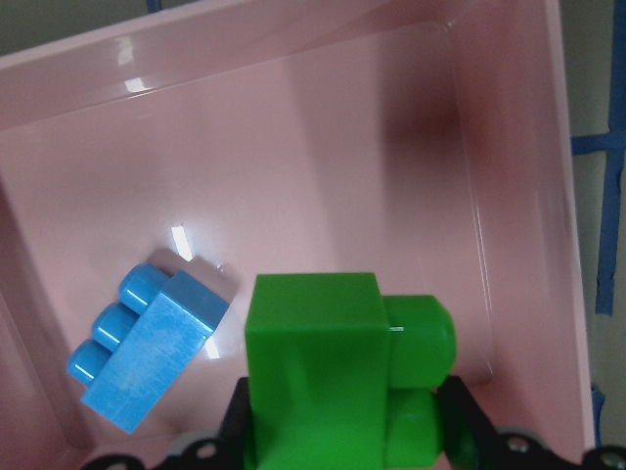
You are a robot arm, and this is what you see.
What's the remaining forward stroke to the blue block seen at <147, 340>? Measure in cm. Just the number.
9.6
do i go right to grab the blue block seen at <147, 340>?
no
